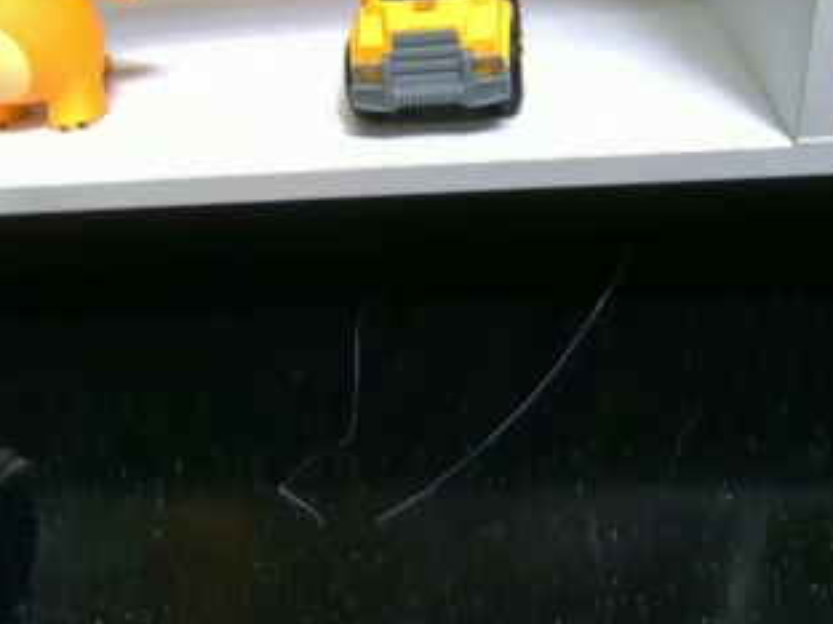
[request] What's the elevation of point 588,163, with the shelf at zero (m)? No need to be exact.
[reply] 0.00
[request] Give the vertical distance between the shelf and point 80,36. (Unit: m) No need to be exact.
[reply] 0.04
